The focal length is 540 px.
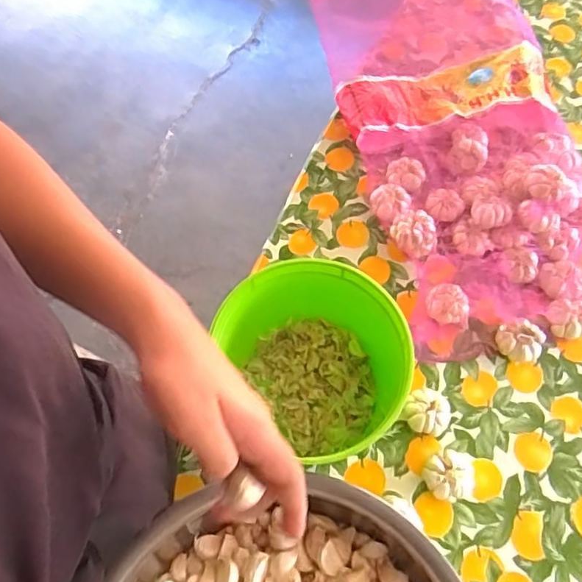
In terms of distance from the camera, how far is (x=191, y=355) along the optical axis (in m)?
0.359

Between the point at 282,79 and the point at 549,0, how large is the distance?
38.75 inches

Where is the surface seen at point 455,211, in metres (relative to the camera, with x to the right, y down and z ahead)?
(0.242, -0.118, 0.778)

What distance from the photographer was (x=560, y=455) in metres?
0.674

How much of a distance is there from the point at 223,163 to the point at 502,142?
41.27 inches

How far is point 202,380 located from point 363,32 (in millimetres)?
871

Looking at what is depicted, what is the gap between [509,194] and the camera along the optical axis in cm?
74.7

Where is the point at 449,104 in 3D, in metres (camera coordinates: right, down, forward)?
(0.255, -0.302, 0.840)

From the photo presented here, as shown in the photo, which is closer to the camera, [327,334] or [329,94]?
[327,334]

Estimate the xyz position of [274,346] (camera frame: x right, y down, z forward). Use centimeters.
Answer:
(-2.1, 7.0, 71.2)

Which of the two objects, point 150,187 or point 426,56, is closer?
point 426,56

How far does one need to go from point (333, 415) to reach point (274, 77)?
1474mm

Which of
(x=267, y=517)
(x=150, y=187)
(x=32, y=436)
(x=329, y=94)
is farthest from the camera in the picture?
(x=329, y=94)

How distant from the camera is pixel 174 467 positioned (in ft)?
1.890

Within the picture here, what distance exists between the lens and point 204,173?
1.698m

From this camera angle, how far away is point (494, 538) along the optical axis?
2.099ft

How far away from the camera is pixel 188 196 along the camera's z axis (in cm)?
163.2

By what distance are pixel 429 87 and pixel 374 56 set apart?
0.146m

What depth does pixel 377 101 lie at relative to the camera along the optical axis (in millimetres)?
863

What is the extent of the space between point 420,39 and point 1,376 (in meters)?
0.962

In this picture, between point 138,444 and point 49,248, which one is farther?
point 138,444

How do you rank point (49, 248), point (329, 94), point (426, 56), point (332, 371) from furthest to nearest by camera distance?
point (329, 94), point (426, 56), point (332, 371), point (49, 248)

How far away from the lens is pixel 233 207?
1623 millimetres
